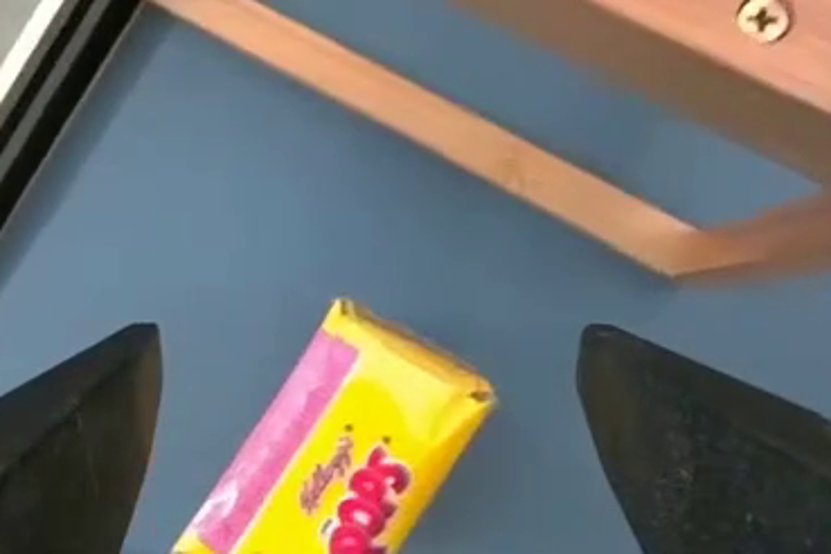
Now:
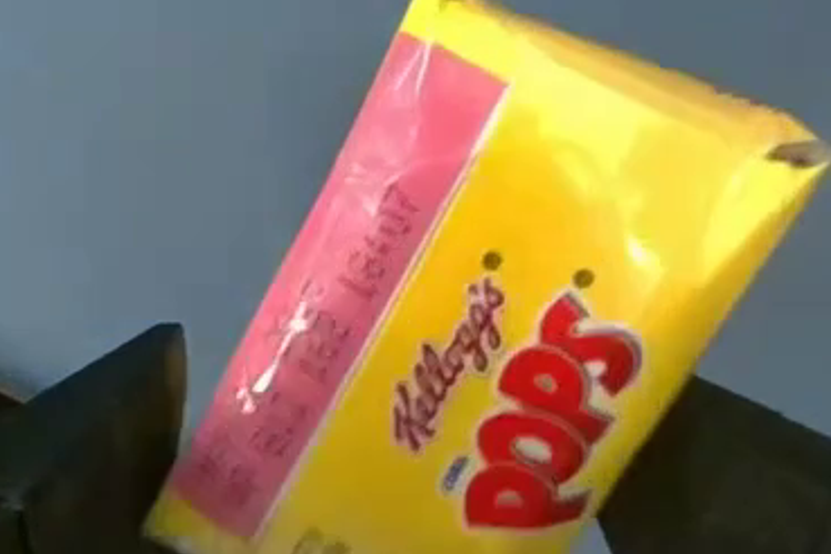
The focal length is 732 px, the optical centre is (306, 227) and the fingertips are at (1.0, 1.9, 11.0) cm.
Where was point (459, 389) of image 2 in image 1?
[330, 486]
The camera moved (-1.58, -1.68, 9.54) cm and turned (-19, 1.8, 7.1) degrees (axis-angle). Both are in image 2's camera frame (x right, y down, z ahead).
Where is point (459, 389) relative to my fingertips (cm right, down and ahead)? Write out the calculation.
In image 1: (330, 486)
Lens distortion: small
Without the rotation = (330, 486) rotated by (19, -1.8, -7.1) degrees = (322, 230)
Disparity in y = 230 - 389 = -159 px
Pixels from centre = 230 - 227 = 3 px
Depth = (focal length · move down - pixels from centre · move ahead) / disparity = (732 · (-1.68) - 3 · 9.54) / (-159) = (-1229.76 - 28.62) / (-159) = -1258.38 / (-159) = 7.9 cm
Right of the camera = (x - centre x) · depth / focal length = (459 - 306) · 7.9 / 732 = 1.7 cm
Down from the camera = (y - centre y) · depth / focal length = (389 - 227) · 7.9 / 732 = 1.7 cm
Offset = (right, down, depth) - fingertips = (1.7, 1.7, 7.9) - (1.0, 1.9, 11.0) = (0.7, -0.2, -3.1) cm
Between the fingers? maybe
